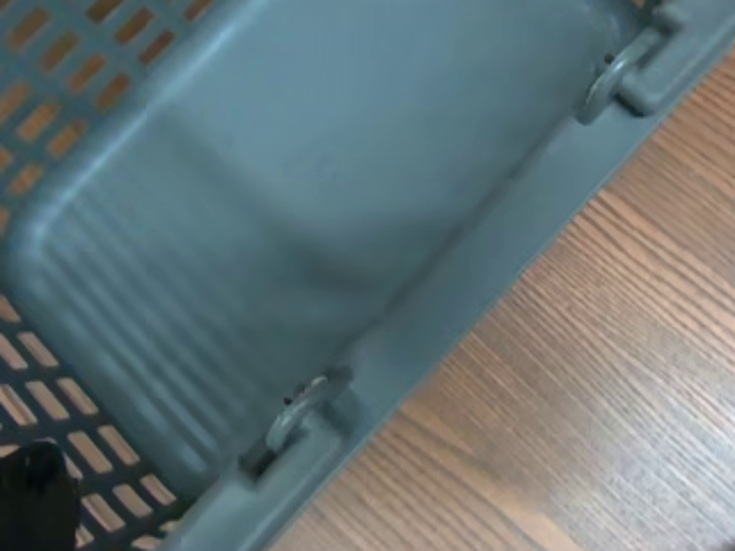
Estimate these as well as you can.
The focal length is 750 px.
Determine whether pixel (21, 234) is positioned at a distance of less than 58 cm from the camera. Yes
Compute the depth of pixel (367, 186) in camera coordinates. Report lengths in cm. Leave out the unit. 42.8
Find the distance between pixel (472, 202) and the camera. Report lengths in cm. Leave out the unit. 41.4
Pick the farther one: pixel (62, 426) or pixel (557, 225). pixel (62, 426)
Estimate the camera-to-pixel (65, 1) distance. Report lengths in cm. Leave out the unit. 37.6
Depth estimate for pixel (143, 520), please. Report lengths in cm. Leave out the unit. 36.2
